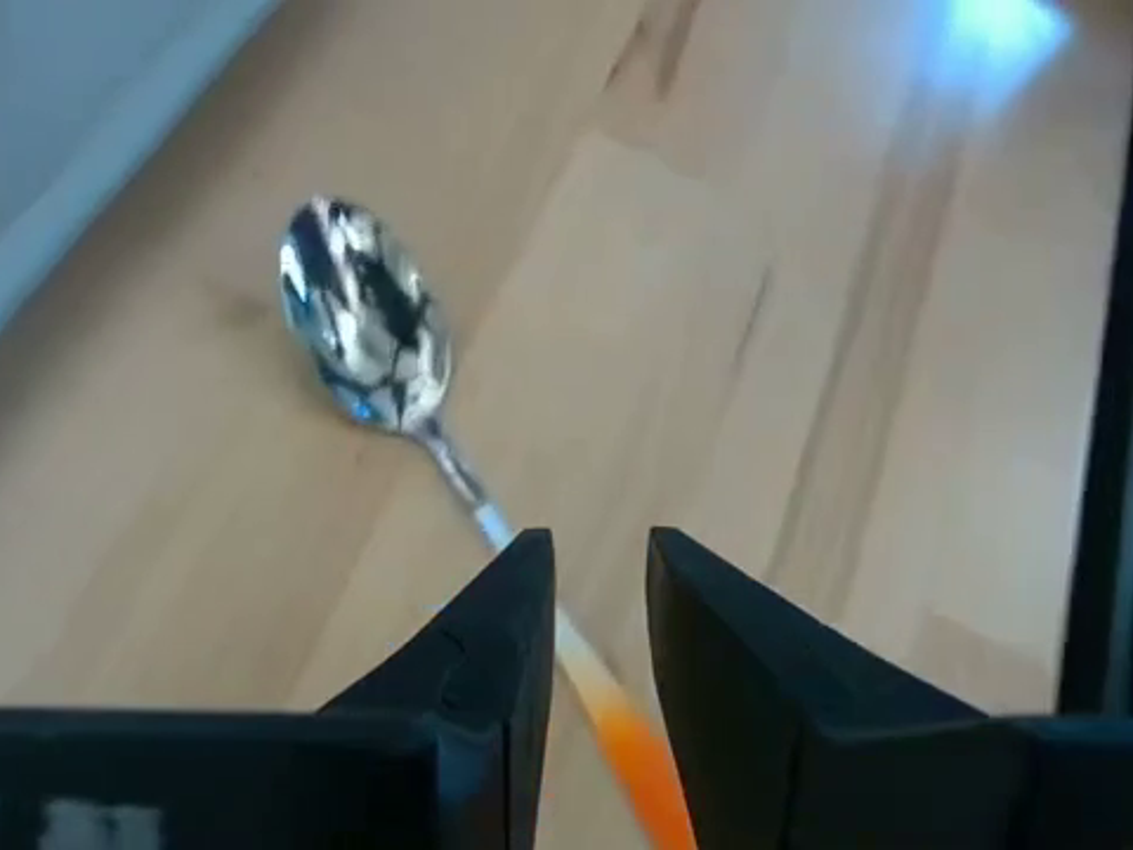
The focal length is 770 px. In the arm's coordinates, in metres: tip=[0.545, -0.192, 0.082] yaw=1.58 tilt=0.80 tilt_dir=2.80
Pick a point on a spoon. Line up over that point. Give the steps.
Spoon: pixel (381, 355)
Where the gripper would land: (463, 633)
Offset right in the image ~ -0.025 m
Offset up in the image ~ 0.059 m
Image right, in the arm's axes = (cos(yaw), sin(yaw)) = (cos(1.58), sin(1.58)) = (-0.009, 1.000)
Image up, in the arm's axes = (-sin(yaw), cos(yaw)) = (-1.000, -0.009)
Move = offset right * image right + offset up * image up = -0.025 * (-0.009, 1.000) + 0.059 * (-1.000, -0.009) = (-0.059, -0.026) m
Goal = tip + move = (0.545, -0.192) + (-0.059, -0.026) = (0.486, -0.218) m
Length of the move = sqrt((-0.059)**2 + (-0.026)**2) = 0.064 m
Lined up before the move (within 0.02 m)? 0.064 >= 0.02, so no
